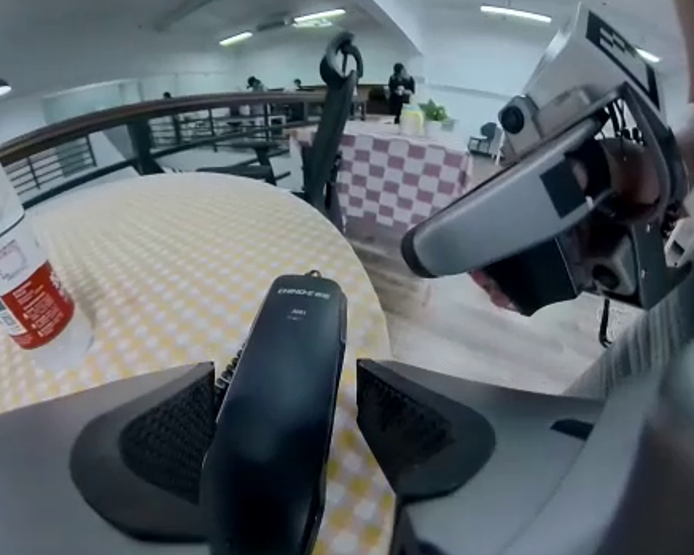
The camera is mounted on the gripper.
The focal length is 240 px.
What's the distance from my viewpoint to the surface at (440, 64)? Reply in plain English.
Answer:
402.9 centimeters, roughly.
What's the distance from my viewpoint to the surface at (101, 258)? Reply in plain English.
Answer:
22.0 centimeters, roughly.
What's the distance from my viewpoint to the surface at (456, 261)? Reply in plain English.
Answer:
10.0 centimeters, roughly.
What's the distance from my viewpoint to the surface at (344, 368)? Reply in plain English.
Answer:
17.9 centimeters, roughly.
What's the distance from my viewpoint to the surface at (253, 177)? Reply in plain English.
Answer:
62.7 centimeters, roughly.
